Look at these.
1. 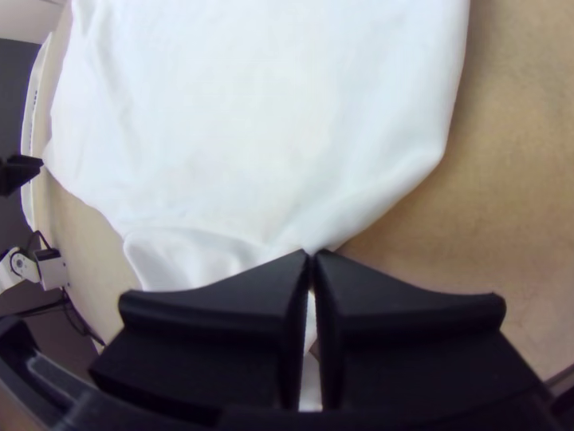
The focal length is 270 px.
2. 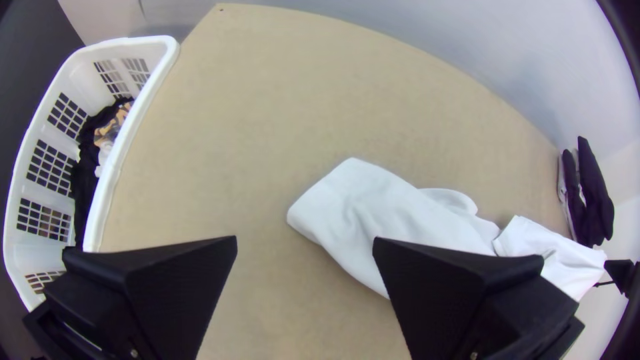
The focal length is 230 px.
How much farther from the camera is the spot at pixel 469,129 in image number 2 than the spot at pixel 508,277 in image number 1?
20.1 cm
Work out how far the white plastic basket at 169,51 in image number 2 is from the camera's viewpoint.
26.3 cm
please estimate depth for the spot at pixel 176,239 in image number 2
21.1 cm
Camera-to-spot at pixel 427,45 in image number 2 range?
42.3 cm
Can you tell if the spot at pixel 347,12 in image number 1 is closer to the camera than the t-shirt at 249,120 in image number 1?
Yes
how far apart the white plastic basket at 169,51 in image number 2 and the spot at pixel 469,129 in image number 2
48.7 cm
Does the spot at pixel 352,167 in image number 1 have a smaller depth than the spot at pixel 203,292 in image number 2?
No
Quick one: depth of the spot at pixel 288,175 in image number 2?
24.2 cm
